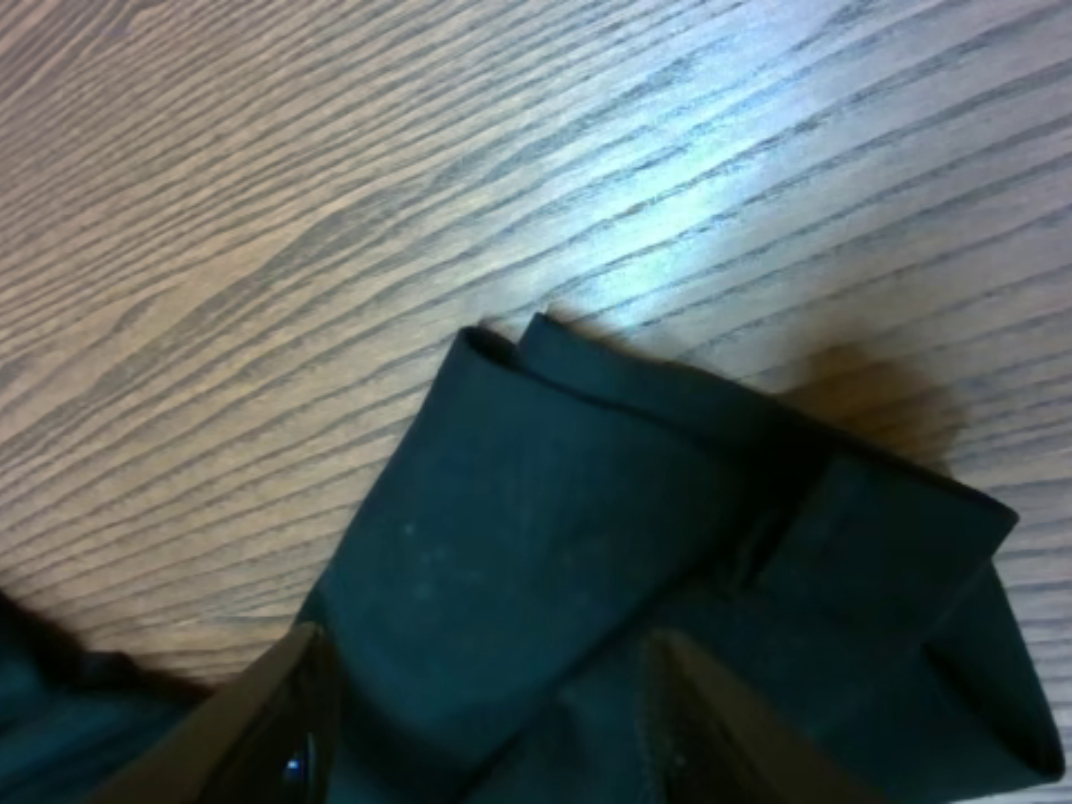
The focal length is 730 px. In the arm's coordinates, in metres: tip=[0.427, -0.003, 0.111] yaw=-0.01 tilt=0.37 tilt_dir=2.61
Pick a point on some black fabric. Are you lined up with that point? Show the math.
Black fabric: at (613, 501)
Where the gripper would land: (616, 436)
Error right in the picture ≈ 0.000 m
Error up in the picture ≈ -0.018 m
Picture right, in the arm's axes = (cos(yaw), sin(yaw)) = (cos(-0.01), sin(-0.01)) = (1.000, -0.010)
Picture up, in the arm's axes = (-sin(yaw), cos(yaw)) = (0.010, 1.000)
Move = error right × picture right + error up × picture up = 0.000 × (1.000, -0.010) + (-0.018) × (0.010, 1.000) = (0.000, -0.018) m
Target = tip + move = (0.427, -0.003) + (0.000, -0.018) = (0.427, -0.021) m
Length of the move = √(0.000² + (-0.018)²) = 0.018 m
Lined up (within 0.02 m)? 0.018 < 0.02, so yes
